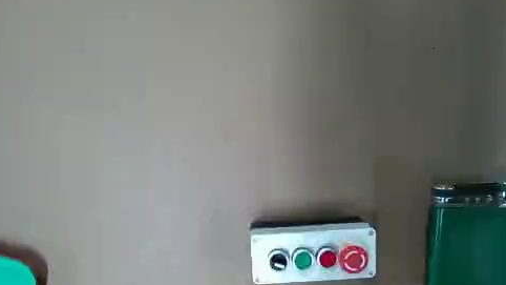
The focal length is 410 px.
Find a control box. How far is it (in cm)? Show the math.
Location: (295, 252)
Edge pixels: (251, 255), (375, 250)
Size in the image = sqrt((375 - 251)**2 + (255 - 250)**2) = 124 px
Actual size ~ 16.8 cm
Distance = focal length * actual size / size in the image = 410 * 16.8 / 124 = 55.5 cm
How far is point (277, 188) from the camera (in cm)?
60.8
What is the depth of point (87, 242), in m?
0.63
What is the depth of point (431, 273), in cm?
56.8
